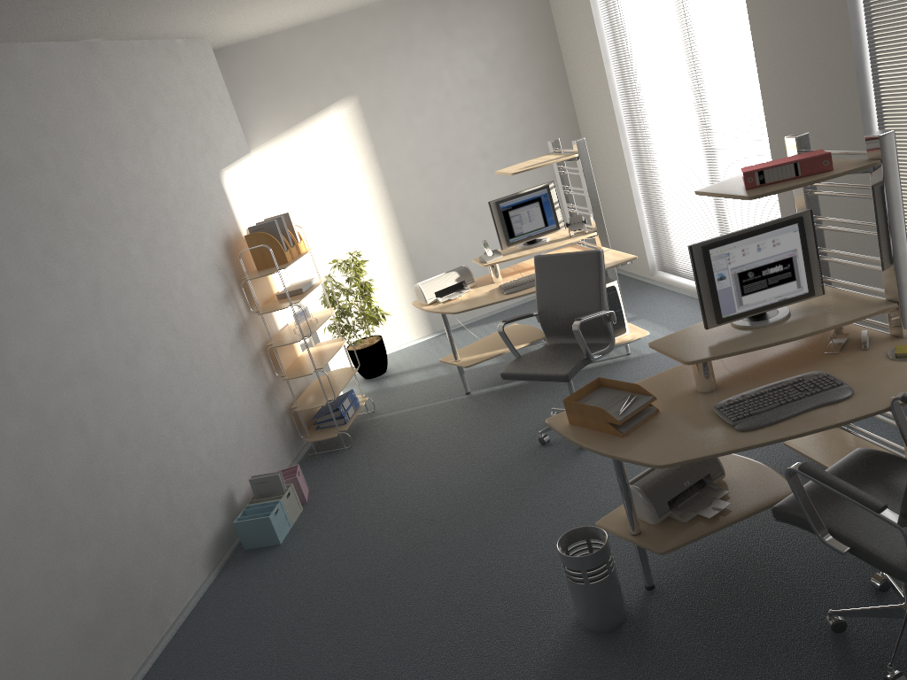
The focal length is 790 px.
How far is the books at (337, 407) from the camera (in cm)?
589.7
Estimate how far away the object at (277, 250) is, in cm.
546.3
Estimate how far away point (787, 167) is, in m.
3.139
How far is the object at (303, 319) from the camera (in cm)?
567.4
